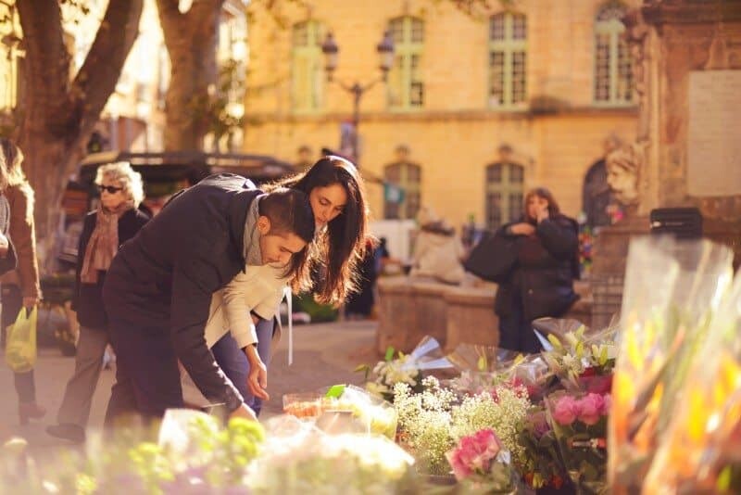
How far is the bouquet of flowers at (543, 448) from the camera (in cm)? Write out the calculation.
Endpoints: (533, 406), (557, 489)
True span ~ 34.5 cm
Span in pixels = sqrt((557 - 533)**2 + (489 - 406)**2) = 86 px
Focal length ~ 1530 px
Distance = focal length * true span / span in pixels = 1530 * 34.5 / 86 = 613.8 cm
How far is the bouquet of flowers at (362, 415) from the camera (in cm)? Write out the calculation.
Endpoints: (322, 406), (397, 415)
True span ~ 29.8 cm
Span in pixels = sqrt((397 - 322)**2 + (415 - 406)**2) = 76 px
Distance = focal length * true span / span in pixels = 1530 * 29.8 / 76 = 599.9 cm
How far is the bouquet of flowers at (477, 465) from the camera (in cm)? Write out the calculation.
Endpoints: (446, 460), (511, 460)
True span ~ 23.3 cm
Span in pixels = 511 - 446 = 65 px
Distance = focal length * true span / span in pixels = 1530 * 23.3 / 65 = 548.4 cm
